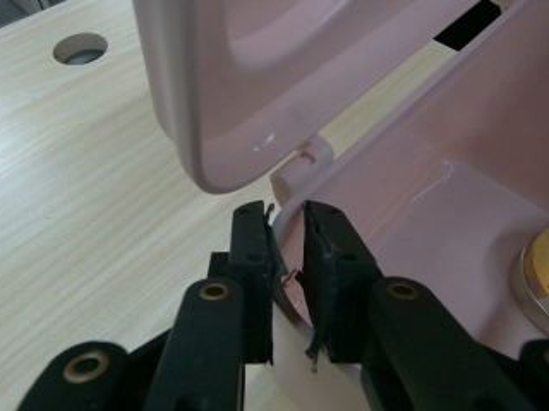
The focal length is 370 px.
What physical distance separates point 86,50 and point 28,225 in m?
0.19

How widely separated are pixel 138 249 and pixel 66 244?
0.05m

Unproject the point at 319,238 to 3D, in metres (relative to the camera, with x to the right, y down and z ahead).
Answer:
(0.010, 0.008, 0.086)

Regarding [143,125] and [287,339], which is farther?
[143,125]

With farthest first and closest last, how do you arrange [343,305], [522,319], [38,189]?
[38,189], [522,319], [343,305]

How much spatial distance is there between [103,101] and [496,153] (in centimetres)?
29.7

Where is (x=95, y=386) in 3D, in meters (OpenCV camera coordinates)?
(-0.025, 0.025, 0.050)

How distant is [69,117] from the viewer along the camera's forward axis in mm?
287

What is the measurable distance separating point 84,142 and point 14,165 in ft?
0.17

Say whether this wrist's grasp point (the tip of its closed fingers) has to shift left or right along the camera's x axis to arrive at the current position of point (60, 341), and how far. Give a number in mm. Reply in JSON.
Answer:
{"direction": "left", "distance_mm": 121}

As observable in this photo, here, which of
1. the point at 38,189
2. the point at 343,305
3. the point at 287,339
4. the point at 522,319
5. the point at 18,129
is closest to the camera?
the point at 343,305

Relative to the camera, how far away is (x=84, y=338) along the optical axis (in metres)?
0.20

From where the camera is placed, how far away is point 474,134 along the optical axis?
0.26 meters

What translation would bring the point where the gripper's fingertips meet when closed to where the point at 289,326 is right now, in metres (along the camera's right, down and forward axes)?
(0.000, 0.021, -0.027)

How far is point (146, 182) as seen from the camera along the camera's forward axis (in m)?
0.26

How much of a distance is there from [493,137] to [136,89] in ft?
0.89

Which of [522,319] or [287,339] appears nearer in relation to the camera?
[287,339]

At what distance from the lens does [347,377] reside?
3.18 inches

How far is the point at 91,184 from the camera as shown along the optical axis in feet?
0.83

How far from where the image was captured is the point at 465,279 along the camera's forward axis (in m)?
0.23

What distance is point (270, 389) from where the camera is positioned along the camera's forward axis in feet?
0.63

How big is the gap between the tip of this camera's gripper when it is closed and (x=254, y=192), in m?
0.15

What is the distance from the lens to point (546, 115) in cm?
22.3

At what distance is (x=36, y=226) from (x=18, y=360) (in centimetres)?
8.3

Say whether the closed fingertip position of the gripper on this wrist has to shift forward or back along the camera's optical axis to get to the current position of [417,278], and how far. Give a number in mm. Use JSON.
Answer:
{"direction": "forward", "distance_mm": 114}

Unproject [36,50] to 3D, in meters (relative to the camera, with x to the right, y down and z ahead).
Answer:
(-0.218, -0.143, 0.329)

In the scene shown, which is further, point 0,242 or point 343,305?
point 0,242
